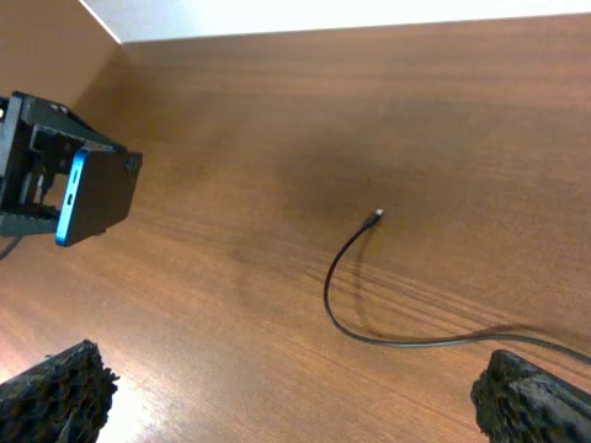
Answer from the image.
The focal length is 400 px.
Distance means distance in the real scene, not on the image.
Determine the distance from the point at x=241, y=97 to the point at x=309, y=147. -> 194 mm
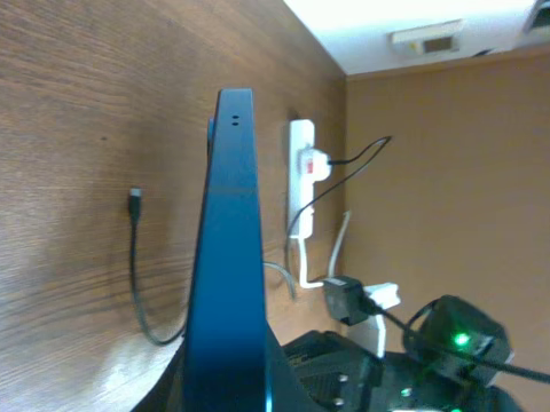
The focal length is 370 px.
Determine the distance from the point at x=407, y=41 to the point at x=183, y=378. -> 840 mm
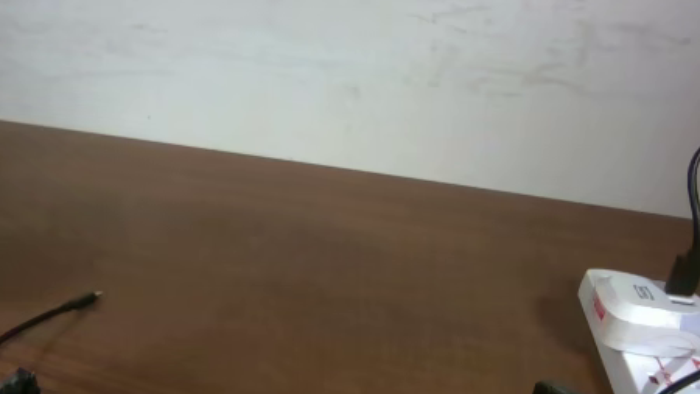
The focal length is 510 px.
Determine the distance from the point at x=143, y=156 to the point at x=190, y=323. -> 328 mm
